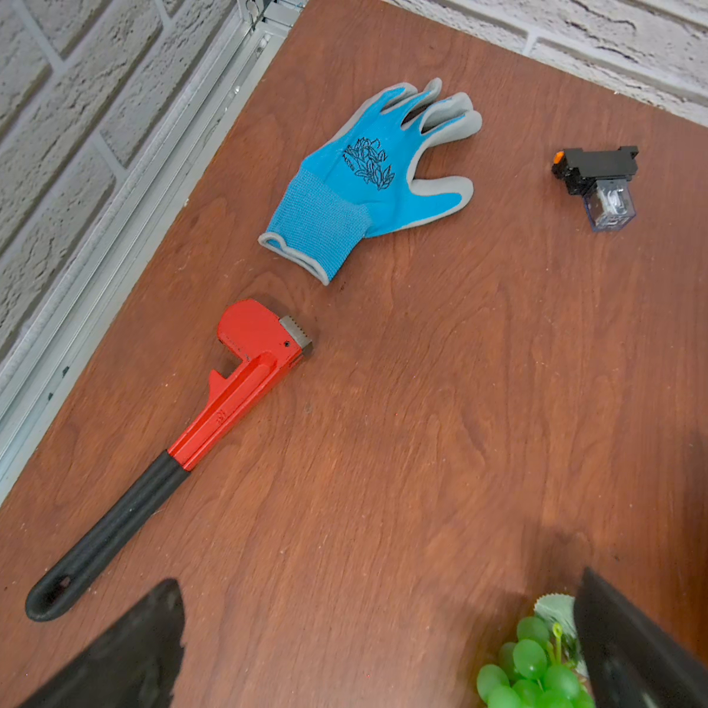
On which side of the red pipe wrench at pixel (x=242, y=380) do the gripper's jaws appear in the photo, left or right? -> right
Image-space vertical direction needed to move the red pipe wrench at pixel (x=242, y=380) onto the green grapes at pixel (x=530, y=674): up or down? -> down
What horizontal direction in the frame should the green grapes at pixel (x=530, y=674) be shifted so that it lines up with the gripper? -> left
